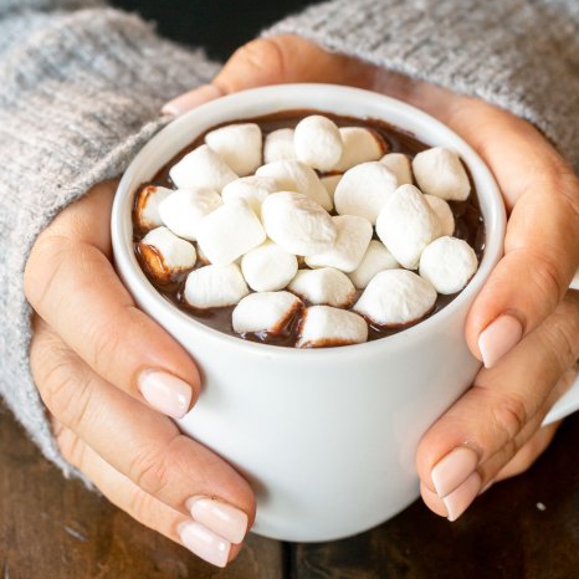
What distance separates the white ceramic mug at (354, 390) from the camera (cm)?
31.1 centimetres.
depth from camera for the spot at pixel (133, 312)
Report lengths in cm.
32.3 centimetres.
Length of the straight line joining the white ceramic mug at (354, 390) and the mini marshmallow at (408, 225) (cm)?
4.3 centimetres.
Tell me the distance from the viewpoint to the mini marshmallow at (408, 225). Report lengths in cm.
32.8 centimetres.
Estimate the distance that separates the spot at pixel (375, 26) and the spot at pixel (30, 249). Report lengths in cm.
12.9 centimetres.
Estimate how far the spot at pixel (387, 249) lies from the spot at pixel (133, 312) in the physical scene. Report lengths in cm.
6.2 centimetres.
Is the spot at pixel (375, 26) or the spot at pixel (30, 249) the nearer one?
The spot at pixel (30, 249).
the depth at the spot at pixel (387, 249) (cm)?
33.5 centimetres.
